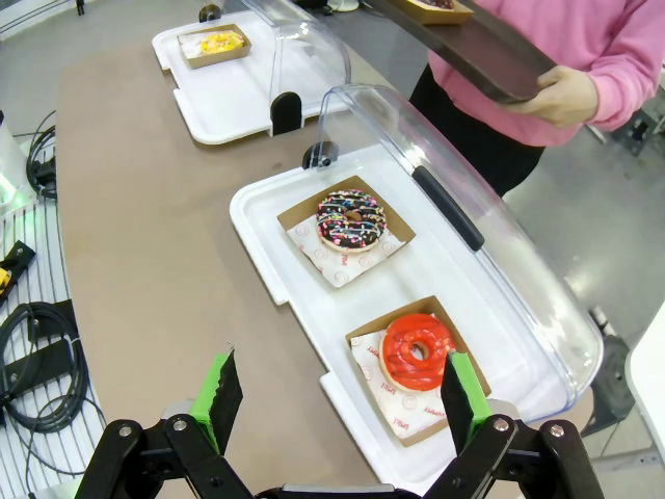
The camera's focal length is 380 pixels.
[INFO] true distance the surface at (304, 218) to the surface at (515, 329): 13.2 in
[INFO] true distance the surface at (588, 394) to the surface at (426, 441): 11.1 in
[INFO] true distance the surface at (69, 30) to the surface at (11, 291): 109.1 in
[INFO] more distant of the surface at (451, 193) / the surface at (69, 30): the surface at (69, 30)
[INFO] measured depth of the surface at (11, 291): 21.4 in
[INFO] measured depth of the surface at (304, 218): 20.2 in
